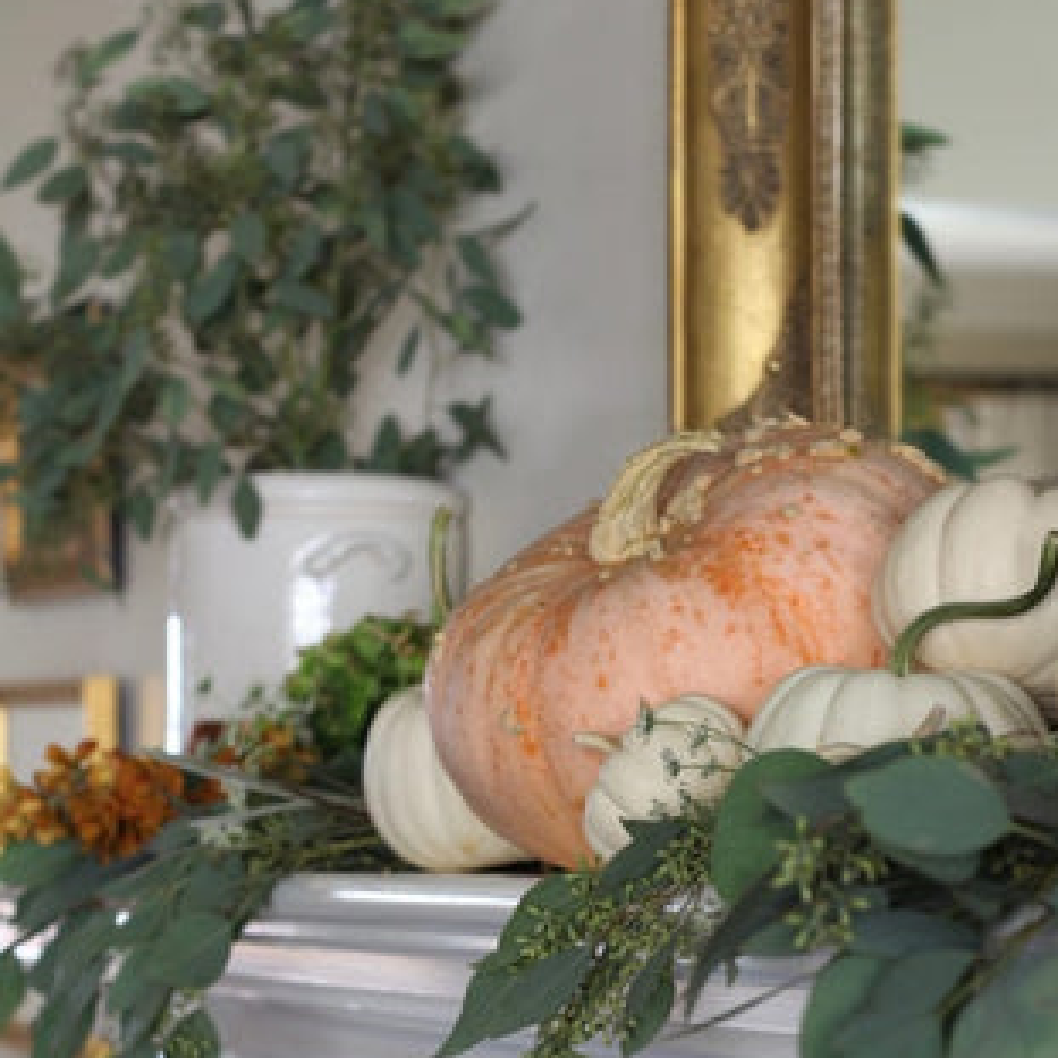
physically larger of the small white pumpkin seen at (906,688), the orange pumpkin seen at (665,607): the orange pumpkin
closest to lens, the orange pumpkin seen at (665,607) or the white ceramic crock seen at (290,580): the orange pumpkin
